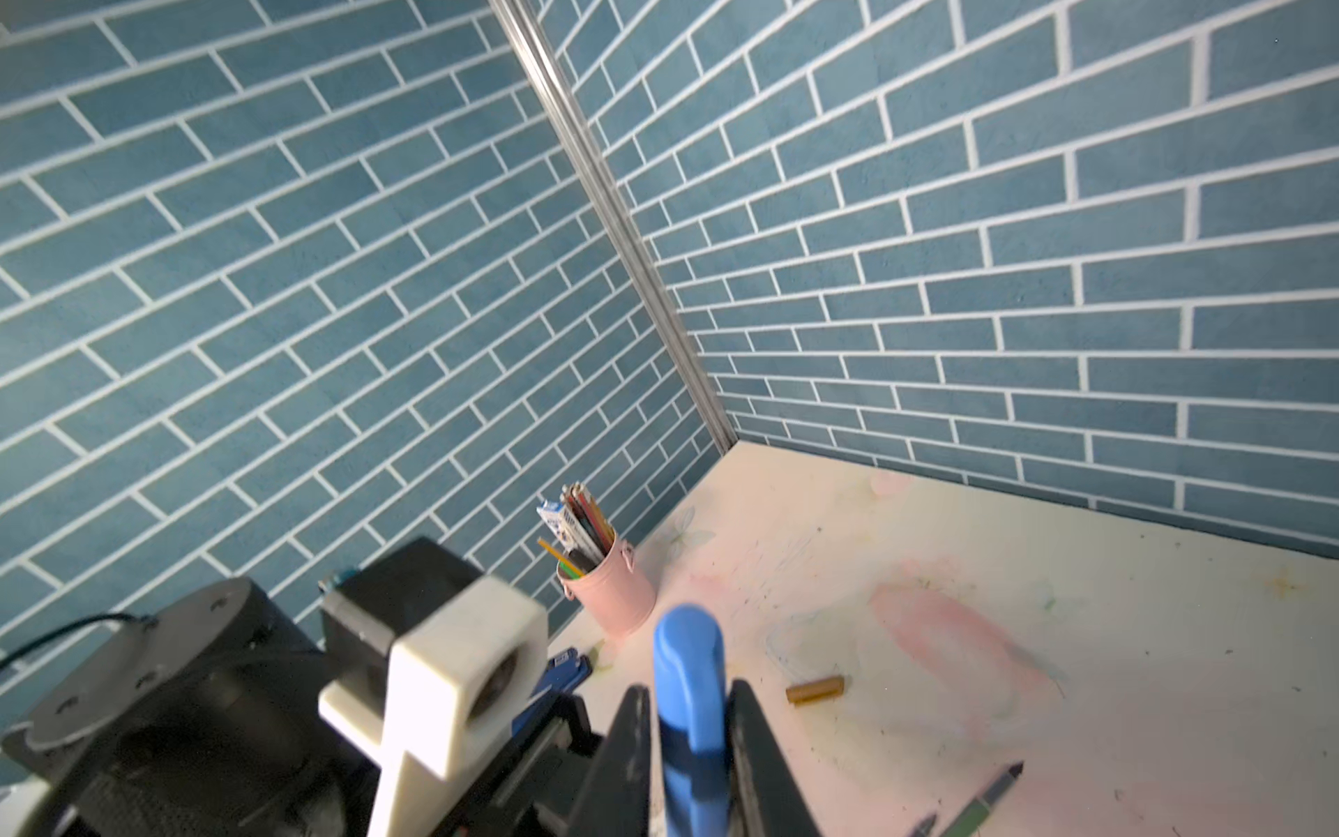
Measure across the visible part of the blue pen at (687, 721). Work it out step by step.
Actual span ≈ 1.2 cm
Edges: (660, 722), (724, 720)
Span in the image = √((724 − 660)² + (722 − 720)²) = 64 px
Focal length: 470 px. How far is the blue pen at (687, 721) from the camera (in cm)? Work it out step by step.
Depth = focal length × actual span ÷ span in the image = 470 × 1.2 ÷ 64 = 8.8 cm
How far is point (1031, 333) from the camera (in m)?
0.430
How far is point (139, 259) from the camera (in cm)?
46.2
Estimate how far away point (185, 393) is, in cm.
49.0
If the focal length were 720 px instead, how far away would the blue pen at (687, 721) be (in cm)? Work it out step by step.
Depth = focal length × actual span ÷ span in the image = 720 × 1.2 ÷ 64 = 13.5 cm
